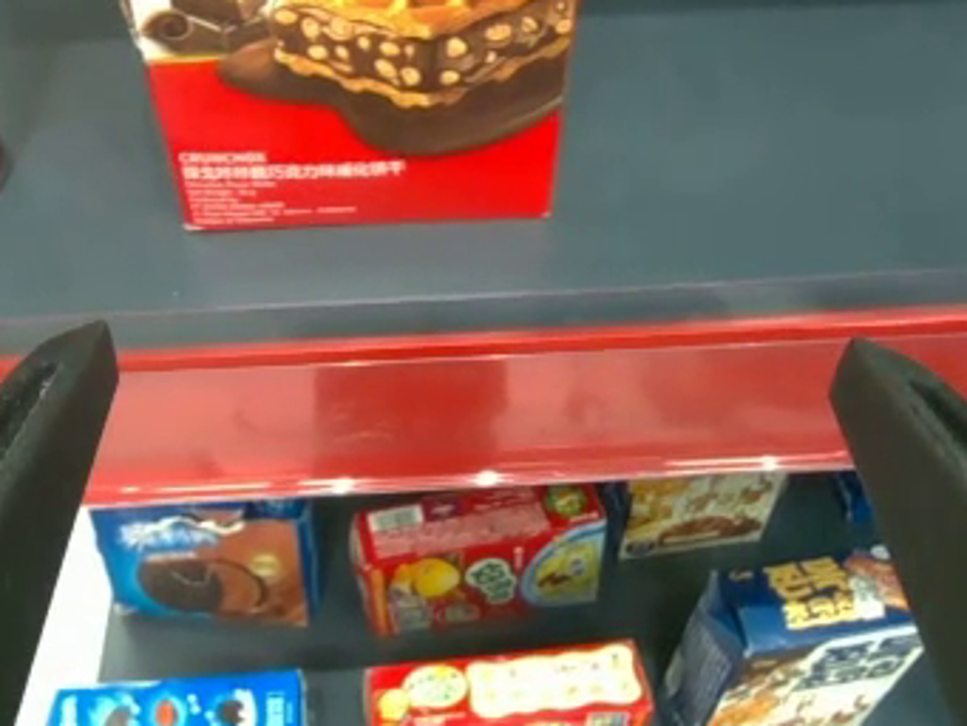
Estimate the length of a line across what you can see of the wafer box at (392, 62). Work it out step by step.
Real size ≈ 9.5 cm
Edges: (148, 62), (565, 62)
Apparent size = 565 - 148 = 417 px
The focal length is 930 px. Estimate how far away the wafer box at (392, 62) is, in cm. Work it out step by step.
Depth = focal length × real size / apparent size = 930 × 9.5 / 417 = 21.2 cm
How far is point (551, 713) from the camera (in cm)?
47.8
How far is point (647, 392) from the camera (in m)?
0.229
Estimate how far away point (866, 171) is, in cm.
25.5
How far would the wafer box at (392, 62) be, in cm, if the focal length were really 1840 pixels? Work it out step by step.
Depth = focal length × real size / apparent size = 1840 × 9.5 / 417 = 41.9 cm
